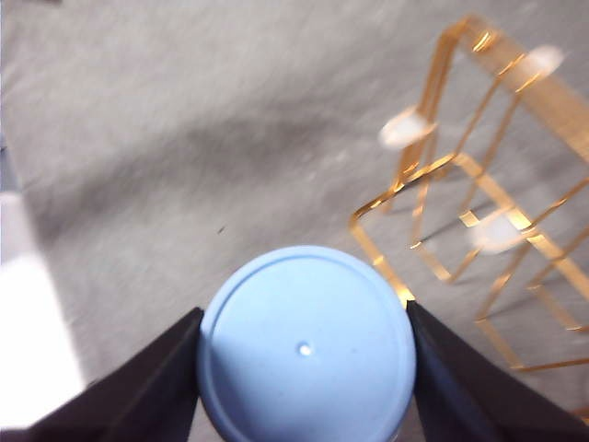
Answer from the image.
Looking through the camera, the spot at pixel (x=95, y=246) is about 39 centimetres away.
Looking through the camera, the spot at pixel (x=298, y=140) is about 42 centimetres away.
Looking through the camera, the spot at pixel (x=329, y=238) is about 37 centimetres away.
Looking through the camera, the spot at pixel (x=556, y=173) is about 38 centimetres away.
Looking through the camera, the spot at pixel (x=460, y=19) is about 48 centimetres away.
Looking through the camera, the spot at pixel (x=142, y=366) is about 9 centimetres away.
